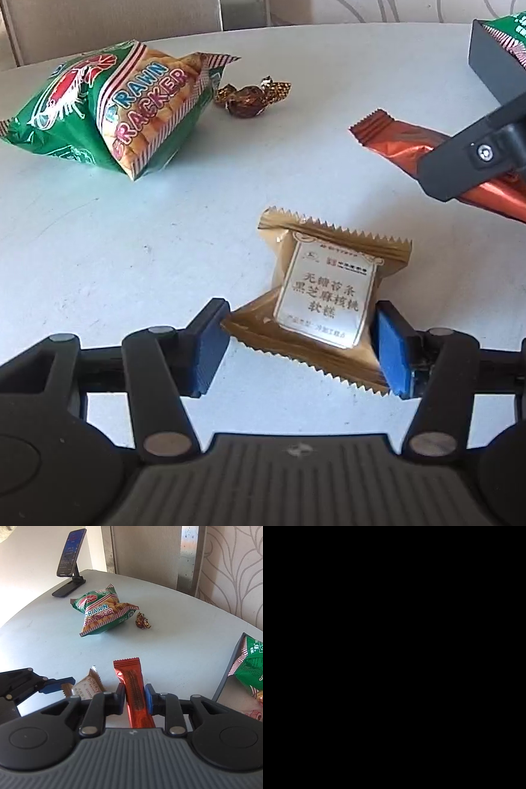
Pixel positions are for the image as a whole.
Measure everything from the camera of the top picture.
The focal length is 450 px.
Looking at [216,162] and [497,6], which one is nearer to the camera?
[216,162]

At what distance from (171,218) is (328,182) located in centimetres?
8.4

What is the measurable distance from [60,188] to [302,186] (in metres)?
0.14

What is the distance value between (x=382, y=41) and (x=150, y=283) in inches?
12.25

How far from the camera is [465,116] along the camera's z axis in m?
0.27

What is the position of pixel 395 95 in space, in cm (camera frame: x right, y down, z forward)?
(9.3, -11.9, 29.4)

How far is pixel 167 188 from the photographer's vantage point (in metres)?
0.24

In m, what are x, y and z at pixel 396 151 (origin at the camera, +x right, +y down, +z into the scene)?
(0.050, -0.042, 0.161)

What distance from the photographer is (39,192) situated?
25.2cm

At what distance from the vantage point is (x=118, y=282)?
0.20 metres

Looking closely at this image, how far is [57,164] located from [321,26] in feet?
0.94

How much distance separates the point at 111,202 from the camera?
9.33 inches

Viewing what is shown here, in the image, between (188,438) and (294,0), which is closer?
(188,438)

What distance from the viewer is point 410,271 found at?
18.7 centimetres

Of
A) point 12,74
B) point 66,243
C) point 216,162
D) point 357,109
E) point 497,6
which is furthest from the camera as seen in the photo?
point 497,6

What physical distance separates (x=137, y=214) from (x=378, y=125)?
0.13 metres

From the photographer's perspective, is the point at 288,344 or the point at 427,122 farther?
the point at 427,122

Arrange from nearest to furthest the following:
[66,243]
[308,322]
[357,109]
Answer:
[308,322], [66,243], [357,109]

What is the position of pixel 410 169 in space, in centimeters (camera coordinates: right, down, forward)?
(5.6, -3.5, 16.2)

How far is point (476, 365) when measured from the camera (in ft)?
0.27

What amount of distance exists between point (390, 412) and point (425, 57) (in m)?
0.31

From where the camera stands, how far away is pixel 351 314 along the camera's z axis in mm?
134

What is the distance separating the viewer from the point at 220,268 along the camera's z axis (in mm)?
200
